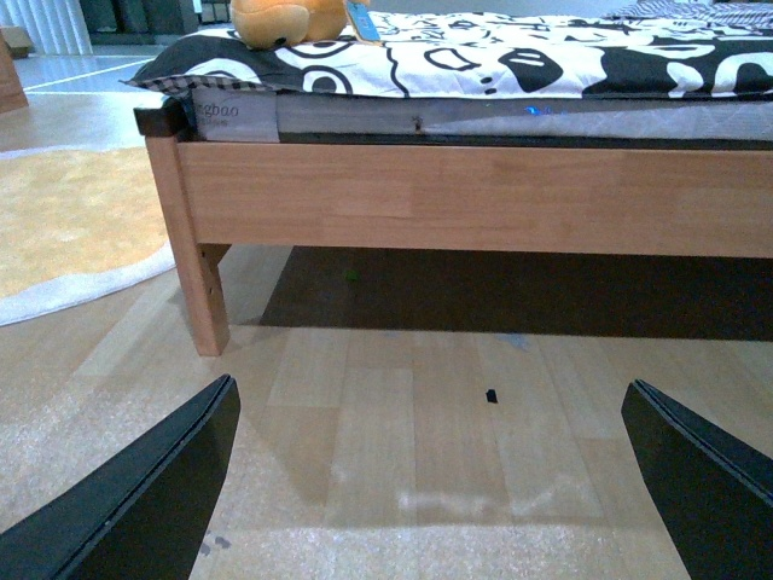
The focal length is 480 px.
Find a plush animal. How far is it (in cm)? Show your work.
Position in the image: (263, 23)
Edge pixels: (234, 24), (344, 24)
Apparent size = 344 − 234 = 110 px
Physical size ≈ 16.6 cm
Depth = focal length × physical size / apparent size = 480 × 16.6 / 110 = 72.4 cm
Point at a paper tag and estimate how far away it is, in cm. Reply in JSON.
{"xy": [360, 30], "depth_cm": 76.6}
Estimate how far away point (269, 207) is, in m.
0.733
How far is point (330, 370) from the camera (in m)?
0.869
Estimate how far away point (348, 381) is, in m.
0.845
